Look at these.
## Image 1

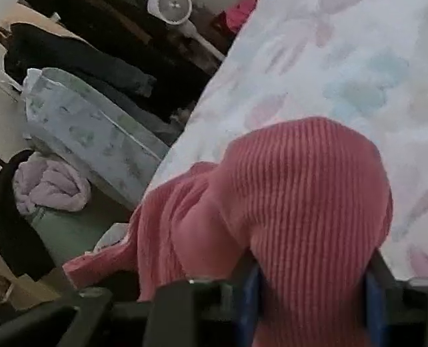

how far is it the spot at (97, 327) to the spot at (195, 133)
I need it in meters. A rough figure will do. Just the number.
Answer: 1.2
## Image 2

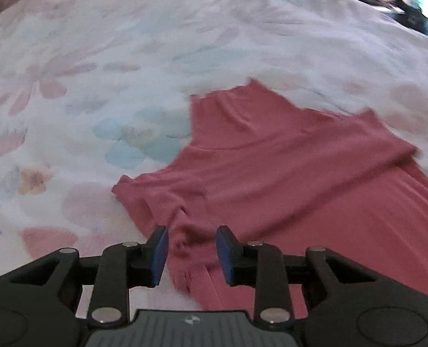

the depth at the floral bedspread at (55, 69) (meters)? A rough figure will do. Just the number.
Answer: 0.6
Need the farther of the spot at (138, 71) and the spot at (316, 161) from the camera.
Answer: spot at (138, 71)
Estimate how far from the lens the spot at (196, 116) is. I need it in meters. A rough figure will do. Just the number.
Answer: 0.4
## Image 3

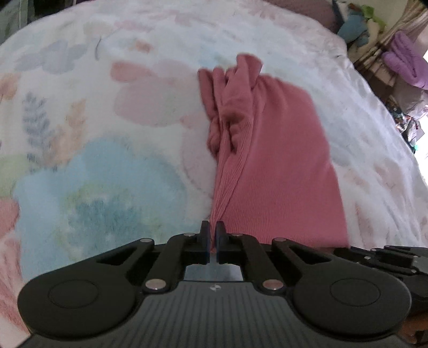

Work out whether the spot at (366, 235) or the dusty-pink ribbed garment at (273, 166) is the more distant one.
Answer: spot at (366, 235)
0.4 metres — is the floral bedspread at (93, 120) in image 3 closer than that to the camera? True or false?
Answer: True
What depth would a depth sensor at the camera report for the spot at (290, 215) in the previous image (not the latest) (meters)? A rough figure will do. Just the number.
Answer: 0.3
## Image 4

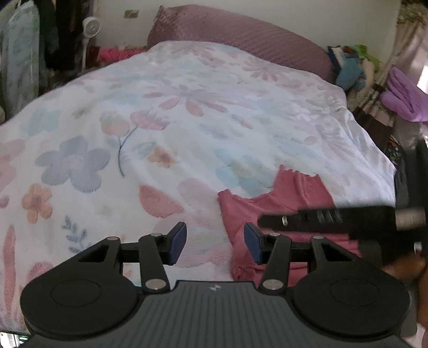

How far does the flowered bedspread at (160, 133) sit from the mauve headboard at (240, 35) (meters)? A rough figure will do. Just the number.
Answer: 1.5
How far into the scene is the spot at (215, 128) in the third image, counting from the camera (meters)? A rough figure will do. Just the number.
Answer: 0.2
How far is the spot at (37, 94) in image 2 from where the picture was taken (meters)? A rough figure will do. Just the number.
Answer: 0.6
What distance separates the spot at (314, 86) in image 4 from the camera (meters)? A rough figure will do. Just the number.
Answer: 1.3
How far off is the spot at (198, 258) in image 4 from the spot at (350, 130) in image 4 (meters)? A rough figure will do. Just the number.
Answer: 1.2
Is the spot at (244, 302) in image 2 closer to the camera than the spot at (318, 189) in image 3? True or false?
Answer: False
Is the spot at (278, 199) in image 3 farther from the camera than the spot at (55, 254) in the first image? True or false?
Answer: False
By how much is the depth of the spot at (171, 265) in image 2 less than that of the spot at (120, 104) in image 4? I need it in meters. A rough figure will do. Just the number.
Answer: 0.3
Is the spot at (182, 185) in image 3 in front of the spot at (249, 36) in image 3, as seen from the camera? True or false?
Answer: True
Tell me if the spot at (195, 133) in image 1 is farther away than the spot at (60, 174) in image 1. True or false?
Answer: False
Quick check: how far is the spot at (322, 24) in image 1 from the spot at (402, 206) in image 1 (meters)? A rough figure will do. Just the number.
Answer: 0.6
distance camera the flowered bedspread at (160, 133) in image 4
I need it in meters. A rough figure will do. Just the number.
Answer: 0.5
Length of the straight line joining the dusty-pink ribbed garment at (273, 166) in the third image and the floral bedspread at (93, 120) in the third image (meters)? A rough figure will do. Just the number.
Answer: 0.2
